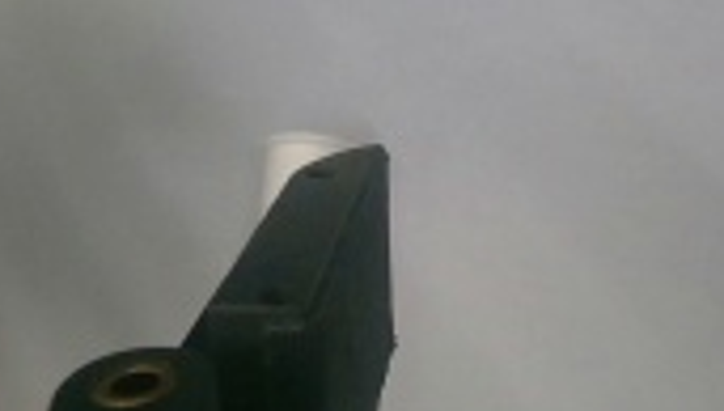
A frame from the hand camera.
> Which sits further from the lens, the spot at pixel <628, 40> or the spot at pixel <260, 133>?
spot at pixel <260, 133>
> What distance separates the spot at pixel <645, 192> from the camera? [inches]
8.7
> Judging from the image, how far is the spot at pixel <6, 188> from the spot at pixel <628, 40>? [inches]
7.7
